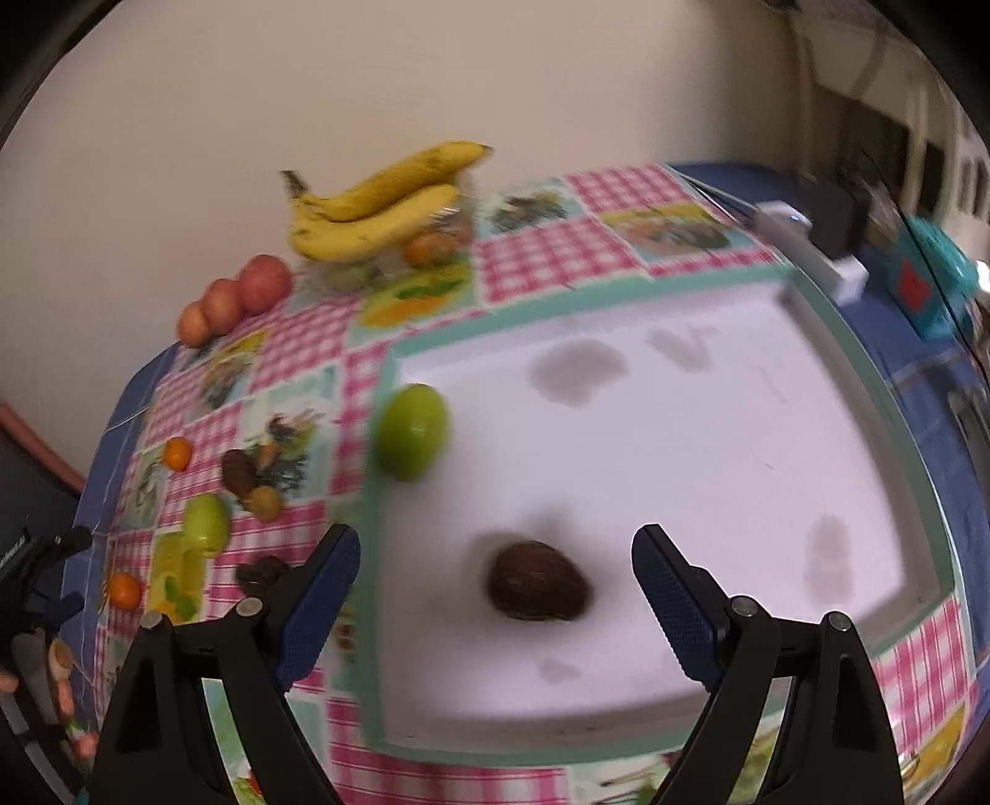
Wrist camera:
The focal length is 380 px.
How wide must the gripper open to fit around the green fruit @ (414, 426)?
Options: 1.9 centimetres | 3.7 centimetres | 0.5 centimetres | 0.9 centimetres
3.7 centimetres
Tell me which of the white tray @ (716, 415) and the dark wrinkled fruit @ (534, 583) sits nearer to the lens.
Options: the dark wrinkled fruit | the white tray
the dark wrinkled fruit
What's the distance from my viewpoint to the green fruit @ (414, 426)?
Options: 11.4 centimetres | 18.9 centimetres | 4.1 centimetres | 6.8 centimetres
18.9 centimetres
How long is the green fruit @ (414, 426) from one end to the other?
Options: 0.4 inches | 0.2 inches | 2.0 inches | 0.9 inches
2.0 inches
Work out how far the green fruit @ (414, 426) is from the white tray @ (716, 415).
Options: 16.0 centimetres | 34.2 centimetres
16.0 centimetres
